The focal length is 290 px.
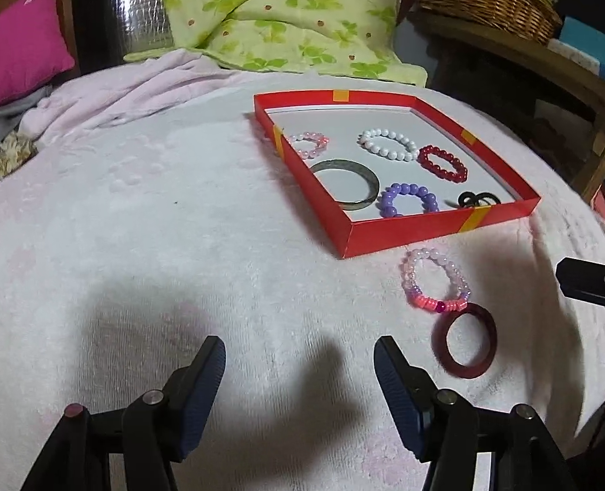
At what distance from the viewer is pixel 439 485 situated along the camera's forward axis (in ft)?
0.13

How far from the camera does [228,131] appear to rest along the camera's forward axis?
319 mm

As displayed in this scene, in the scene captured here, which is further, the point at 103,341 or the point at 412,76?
the point at 412,76

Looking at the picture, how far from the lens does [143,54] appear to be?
0.52 m

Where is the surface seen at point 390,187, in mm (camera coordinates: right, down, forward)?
(79, -54, 247)

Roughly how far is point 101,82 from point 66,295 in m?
0.52

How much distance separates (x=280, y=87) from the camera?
1.594 ft

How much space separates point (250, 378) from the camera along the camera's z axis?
0.442 ft

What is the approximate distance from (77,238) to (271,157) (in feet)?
0.66

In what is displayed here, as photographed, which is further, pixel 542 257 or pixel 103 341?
pixel 542 257

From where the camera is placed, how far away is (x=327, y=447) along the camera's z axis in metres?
0.11

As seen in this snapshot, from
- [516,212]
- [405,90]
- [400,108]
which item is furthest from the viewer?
[405,90]

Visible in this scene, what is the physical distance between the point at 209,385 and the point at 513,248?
26.9 cm

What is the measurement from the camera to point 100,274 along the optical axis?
0.17m

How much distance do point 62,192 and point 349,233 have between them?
1.019 ft

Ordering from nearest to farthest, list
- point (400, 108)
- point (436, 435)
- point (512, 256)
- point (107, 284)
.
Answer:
1. point (436, 435)
2. point (107, 284)
3. point (512, 256)
4. point (400, 108)

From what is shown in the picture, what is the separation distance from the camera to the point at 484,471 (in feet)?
0.32

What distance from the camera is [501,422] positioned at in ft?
0.20

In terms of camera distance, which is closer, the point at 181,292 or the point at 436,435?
the point at 436,435

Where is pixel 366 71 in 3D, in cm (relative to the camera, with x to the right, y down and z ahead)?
(16.1, -44.2, 61.4)

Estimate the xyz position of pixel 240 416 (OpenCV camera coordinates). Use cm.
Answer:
(-3.0, 8.4, 12.0)

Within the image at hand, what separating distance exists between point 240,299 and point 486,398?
0.16m

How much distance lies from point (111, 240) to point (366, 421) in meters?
0.22
